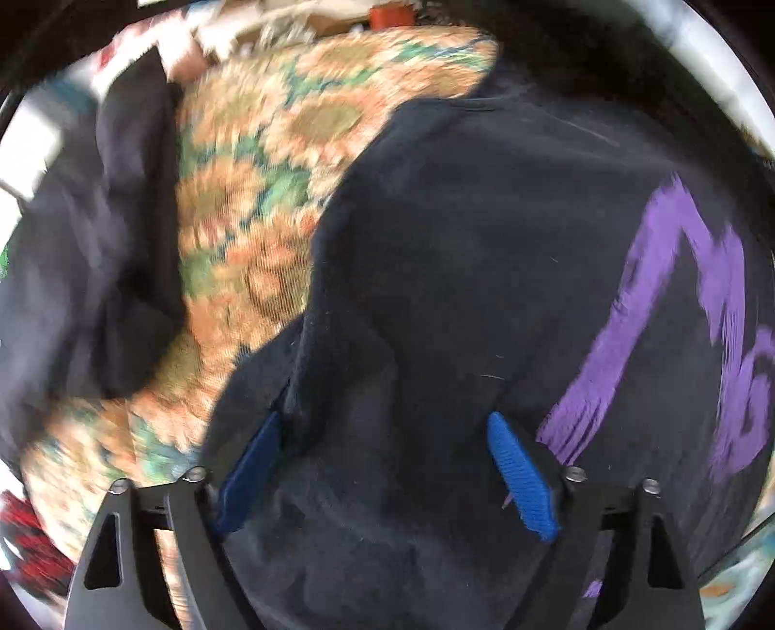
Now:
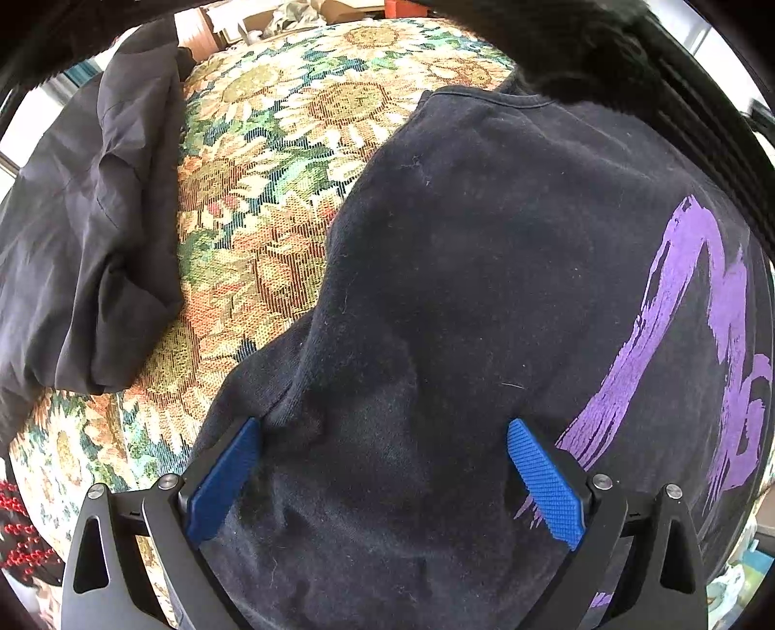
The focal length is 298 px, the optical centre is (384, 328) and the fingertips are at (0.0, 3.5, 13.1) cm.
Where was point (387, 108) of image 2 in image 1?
[361, 124]
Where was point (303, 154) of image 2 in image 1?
[286, 172]
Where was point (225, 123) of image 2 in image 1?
[215, 147]
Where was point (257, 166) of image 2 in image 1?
[246, 184]
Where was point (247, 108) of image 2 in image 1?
[234, 133]
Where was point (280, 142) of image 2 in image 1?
[265, 163]
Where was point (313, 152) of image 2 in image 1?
[294, 170]
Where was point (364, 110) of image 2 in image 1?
[340, 128]
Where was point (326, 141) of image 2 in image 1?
[306, 159]
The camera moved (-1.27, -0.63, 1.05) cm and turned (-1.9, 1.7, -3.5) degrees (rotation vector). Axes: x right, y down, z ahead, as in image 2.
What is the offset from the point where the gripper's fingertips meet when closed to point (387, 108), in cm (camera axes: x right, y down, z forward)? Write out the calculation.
In image 1: (361, 124)
Lens distortion: too large to triangulate
Depth ~ 14.2 cm
Right of the camera ~ 0.2 cm
Down from the camera ~ -13.1 cm
From the fingertips = (right, down, depth) - fingertips = (0.2, -13.1, 14.2) - (0.0, 3.5, 13.1) = (0.2, -16.6, 1.1) cm
Between the fingers? no
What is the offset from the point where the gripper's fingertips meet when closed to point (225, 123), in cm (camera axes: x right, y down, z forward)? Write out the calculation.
In image 1: (215, 147)
Lens distortion: large, but it mostly cancels out here
Corrected for the turn = (215, 147) rotated by (1.9, -1.7, 3.5) degrees = (211, 119)
Disparity in x = 211 - 225 = -14 px
Pixels from centre = 211 - 384 = -173 px
Depth = (focal length * move right - pixels from centre * move ahead) / disparity = (298 * (-1.27) - (-173) * 1.05) / (-14) = (-378.46 - (-181.65)) / (-14) = -196.81 / (-14) = 14.1 cm
Right of the camera ~ -10.5 cm
Down from the camera ~ -13.5 cm
From the fingertips = (right, down, depth) - fingertips = (-10.5, -13.5, 14.1) - (0.0, 3.5, 13.1) = (-10.5, -17.0, 1.0) cm
Between the fingers? no
